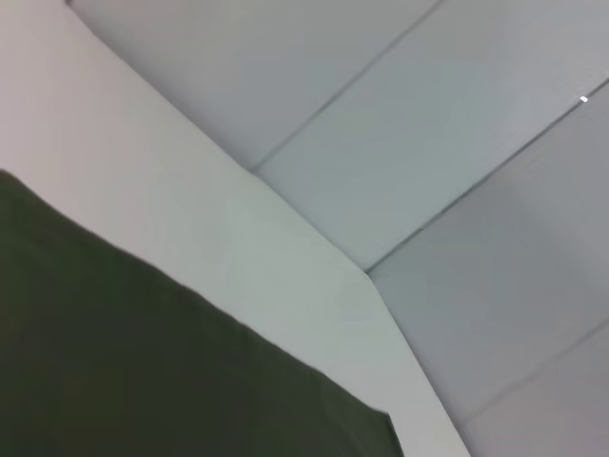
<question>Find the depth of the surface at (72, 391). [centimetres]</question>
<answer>31.8cm</answer>
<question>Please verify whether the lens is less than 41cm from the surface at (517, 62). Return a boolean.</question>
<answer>false</answer>
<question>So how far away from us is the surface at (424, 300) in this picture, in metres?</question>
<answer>1.144m</answer>
